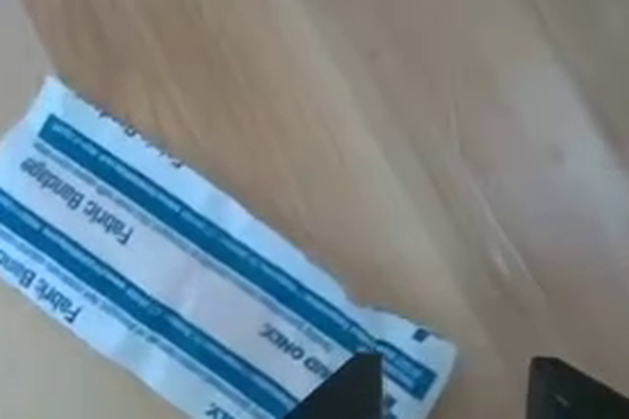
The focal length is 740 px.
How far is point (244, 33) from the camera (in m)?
0.128
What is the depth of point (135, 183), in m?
0.128
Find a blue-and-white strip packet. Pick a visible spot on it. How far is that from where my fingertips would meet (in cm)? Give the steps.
Where the fingertips would meet: at (457, 384), depth ≈ 10.9 cm
Blue-and-white strip packet: at (140, 256), depth ≈ 12.6 cm
Forward = object depth − fingertip depth = 12.6 − 10.9 = 1.7 cm
Right of the fingertips ≈ -5.3 cm
Down from the fingertips ≈ -1.9 cm
Straight-line distance = √(forward² + right² + down²) = √(1.7² + (-5.3)² + (-1.9)²) = 5.9 cm
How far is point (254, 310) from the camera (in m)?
0.124
